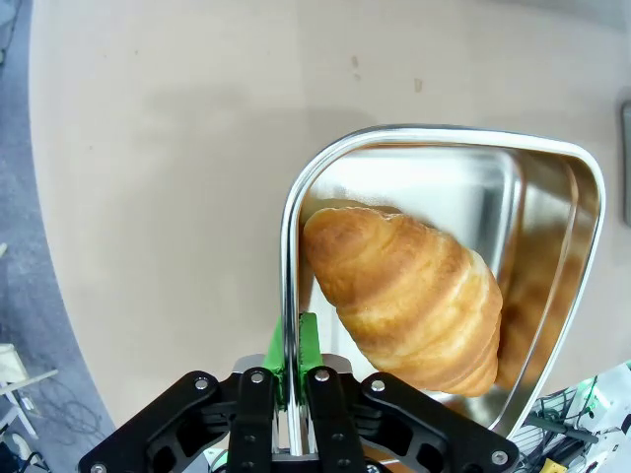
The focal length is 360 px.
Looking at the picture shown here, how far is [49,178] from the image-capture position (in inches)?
11.11

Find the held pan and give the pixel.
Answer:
(288,227)

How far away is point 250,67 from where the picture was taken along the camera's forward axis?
267 millimetres

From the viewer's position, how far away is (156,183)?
0.959ft

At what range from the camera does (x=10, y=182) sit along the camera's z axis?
1115 millimetres

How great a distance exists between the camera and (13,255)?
121.1 centimetres

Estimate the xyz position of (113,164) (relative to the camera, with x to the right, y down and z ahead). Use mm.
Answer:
(-174, -71, 284)

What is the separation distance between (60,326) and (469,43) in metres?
1.75

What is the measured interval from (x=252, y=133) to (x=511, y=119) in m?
0.24

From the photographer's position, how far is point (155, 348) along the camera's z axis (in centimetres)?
34.3

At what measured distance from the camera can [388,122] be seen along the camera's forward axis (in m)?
0.29

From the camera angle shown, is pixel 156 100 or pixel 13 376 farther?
pixel 13 376

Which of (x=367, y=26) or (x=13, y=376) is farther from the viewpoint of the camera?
(x=13, y=376)

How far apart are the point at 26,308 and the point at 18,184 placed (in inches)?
23.27

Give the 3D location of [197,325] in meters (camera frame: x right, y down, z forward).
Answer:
(-0.109, 0.081, 0.337)

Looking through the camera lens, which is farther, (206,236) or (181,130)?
(206,236)

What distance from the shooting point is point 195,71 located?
0.27 meters

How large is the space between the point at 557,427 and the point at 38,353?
207.4 centimetres
